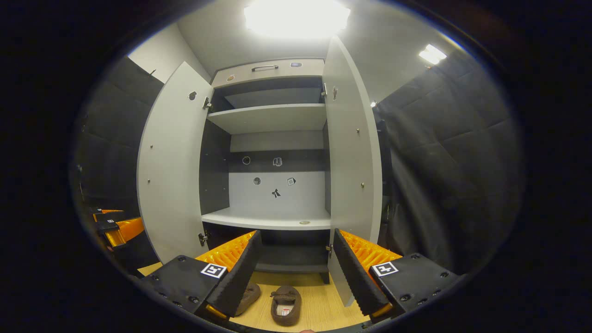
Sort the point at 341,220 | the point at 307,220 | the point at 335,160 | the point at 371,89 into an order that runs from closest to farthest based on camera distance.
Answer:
the point at 341,220
the point at 335,160
the point at 307,220
the point at 371,89

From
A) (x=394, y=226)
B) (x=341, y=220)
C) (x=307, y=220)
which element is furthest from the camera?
(x=394, y=226)

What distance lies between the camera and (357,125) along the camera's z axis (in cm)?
21.2

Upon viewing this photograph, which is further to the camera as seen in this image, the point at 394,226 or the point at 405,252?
the point at 394,226

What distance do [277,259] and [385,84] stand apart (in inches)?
76.63

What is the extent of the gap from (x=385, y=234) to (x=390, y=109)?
4.063ft

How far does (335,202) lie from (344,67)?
1.194 ft

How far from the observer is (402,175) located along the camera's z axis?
36.24 inches

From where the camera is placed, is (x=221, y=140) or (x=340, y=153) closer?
(x=340, y=153)

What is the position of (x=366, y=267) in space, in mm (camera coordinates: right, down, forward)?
(48, 75, 71)

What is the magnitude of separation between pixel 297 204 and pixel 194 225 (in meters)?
0.477

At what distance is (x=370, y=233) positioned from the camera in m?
0.154

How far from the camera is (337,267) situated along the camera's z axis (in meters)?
0.289

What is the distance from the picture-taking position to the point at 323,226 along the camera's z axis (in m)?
0.405

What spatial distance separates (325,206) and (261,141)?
49.3 cm

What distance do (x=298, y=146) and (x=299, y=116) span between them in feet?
0.653

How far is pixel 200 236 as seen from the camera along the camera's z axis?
0.396 m

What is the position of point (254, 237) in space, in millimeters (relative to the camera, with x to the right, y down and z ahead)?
(-43, 77, 130)

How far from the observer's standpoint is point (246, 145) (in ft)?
2.424

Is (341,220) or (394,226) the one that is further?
(394,226)

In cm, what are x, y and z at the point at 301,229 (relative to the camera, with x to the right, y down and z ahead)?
(1.4, 20.1, 40.9)

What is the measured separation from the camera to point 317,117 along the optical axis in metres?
0.570

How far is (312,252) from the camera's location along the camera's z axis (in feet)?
1.722
